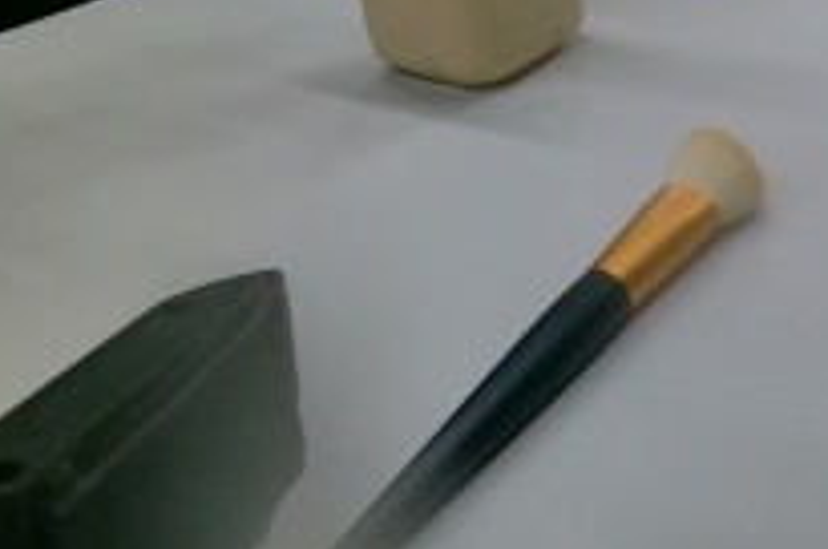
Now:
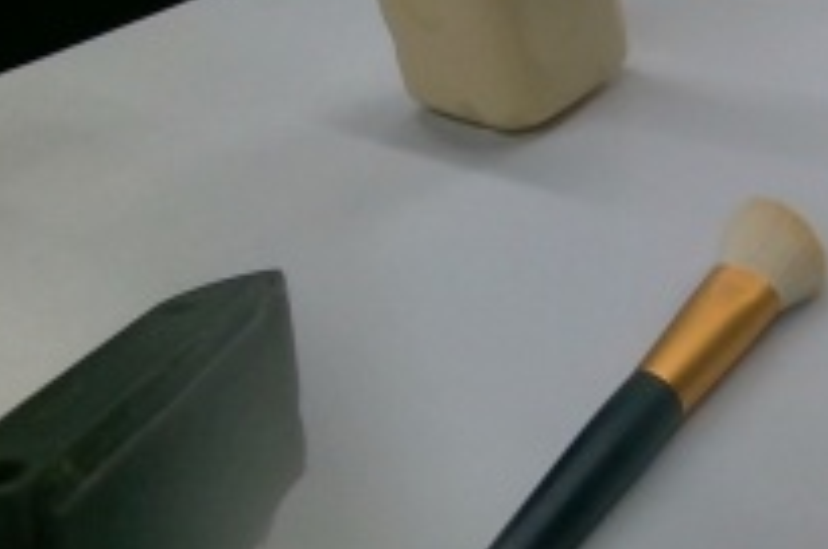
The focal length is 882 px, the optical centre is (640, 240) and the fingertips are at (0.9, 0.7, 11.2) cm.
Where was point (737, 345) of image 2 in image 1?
[682, 251]
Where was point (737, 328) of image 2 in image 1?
[683, 237]
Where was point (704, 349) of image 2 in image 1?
[653, 253]
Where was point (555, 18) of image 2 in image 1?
out of view
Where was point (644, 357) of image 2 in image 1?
[599, 256]
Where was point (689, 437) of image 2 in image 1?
[638, 330]
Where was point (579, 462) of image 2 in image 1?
[533, 347]
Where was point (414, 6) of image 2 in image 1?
out of view
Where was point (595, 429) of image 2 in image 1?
[550, 319]
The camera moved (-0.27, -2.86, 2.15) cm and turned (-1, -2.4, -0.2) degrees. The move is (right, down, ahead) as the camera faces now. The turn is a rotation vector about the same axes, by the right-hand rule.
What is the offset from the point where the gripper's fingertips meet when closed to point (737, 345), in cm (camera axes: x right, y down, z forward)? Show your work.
Match in image 1: (682, 251)
Lens distortion: small
Corrected for the turn = (682, 251) rotated by (1, 2.4, 0.2) degrees = (719, 236)
Disparity in y = 236 − 345 = -109 px
Pixels from centre = 236 − 240 = -4 px
Depth = (focal length × move down − pixels from centre × move ahead) / disparity = (882 × (-2.86) − (-4) × 2.15) / (-109) = (-2522.52 − (-8.6)) / (-109) = -2513.92 / (-109) = 23.1 cm
Right of the camera = (x − centre x) × depth / focal length = (737 − 640) × 23.1 / 882 = 2.5 cm
Down from the camera = (y − centre y) × depth / focal length = (345 − 240) × 23.1 / 882 = 2.8 cm
Offset = (right, down, depth) − fingertips = (2.5, 2.8, 23.1) − (0.9, 0.7, 11.2) = (1.6, 2.1, 11.9) cm
Between the fingers? no
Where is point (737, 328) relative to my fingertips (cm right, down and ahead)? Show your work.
Match in image 1: (683, 237)
Lens distortion: small
Corrected for the turn = (683, 237) rotated by (1, 2.4, 0.2) degrees = (720, 222)
Disparity in y = 222 − 328 = -106 px
Pixels from centre = 222 − 240 = -18 px
Depth = (focal length × move down − pixels from centre × move ahead) / disparity = (882 × (-2.86) − (-18) × 2.15) / (-106) = (-2522.52 − (-38.7)) / (-106) = -2483.82 / (-106) = 23.4 cm
Right of the camera = (x − centre x) × depth / focal length = (737 − 640) × 23.4 / 882 = 2.6 cm
Down from the camera = (y − centre y) × depth / focal length = (328 − 240) × 23.4 / 882 = 2.3 cm
Offset = (right, down, depth) − fingertips = (2.6, 2.3, 23.4) − (0.9, 0.7, 11.2) = (1.7, 1.6, 12.2) cm
Between the fingers? no
